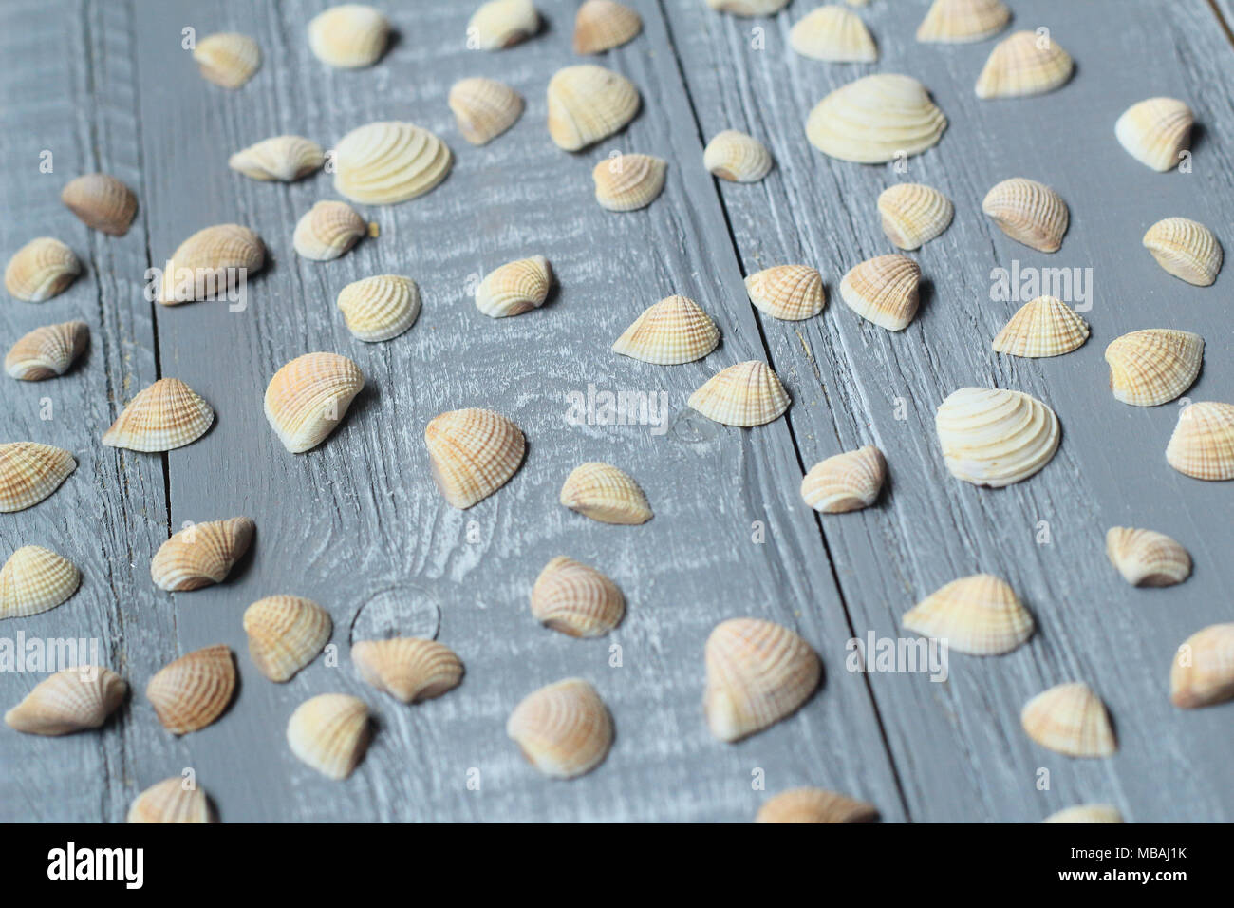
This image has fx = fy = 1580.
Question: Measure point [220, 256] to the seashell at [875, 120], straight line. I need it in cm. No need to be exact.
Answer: roughly 17 cm

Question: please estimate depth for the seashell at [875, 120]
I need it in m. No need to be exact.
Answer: roughly 0.40 m

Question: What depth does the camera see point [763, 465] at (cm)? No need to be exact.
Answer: roughly 37 cm

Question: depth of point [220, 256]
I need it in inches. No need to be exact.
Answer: roughly 16 in

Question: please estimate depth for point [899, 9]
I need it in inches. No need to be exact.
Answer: roughly 17 in

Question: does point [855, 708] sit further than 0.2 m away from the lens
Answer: yes

